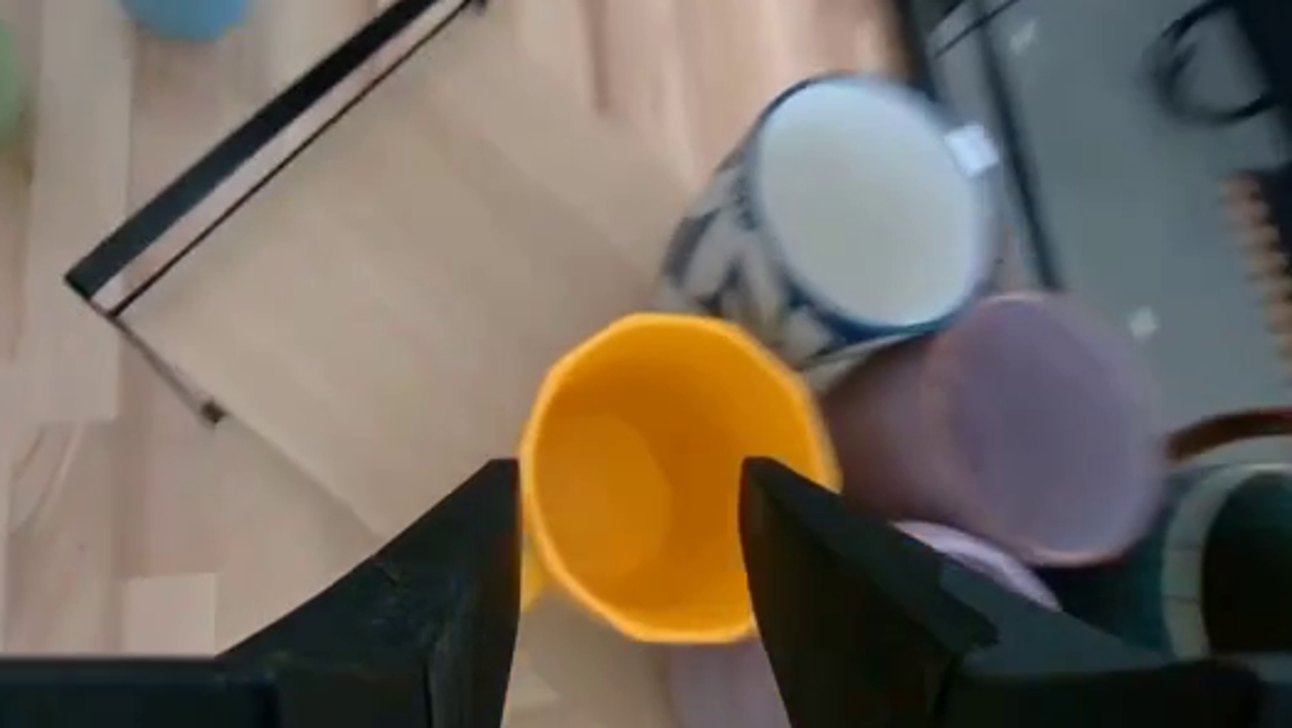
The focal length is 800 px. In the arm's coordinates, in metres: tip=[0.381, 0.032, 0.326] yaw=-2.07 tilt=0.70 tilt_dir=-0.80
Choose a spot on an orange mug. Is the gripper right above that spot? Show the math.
Orange mug: at (657, 475)
Where the gripper would land: (429, 568)
Offset right in the image: about 0.071 m
Offset up in the image: about 0.031 m
Image right, in the arm's axes = (cos(yaw), sin(yaw)) = (cos(-2.07), sin(-2.07)) = (-0.479, -0.878)
Image up, in the arm's axes = (-sin(yaw), cos(yaw)) = (0.878, -0.479)
Move = offset right * image right + offset up * image up = 0.071 * (-0.479, -0.878) + 0.031 * (0.878, -0.479) = (-0.007, -0.077) m
Target = tip + move = (0.381, 0.032) + (-0.007, -0.077) = (0.374, -0.045) m
Distance to move = sqrt((-0.007)^2 + (-0.077)^2) = 0.077 m
Lined up (within 0.02 m)? 0.077 >= 0.02, so no
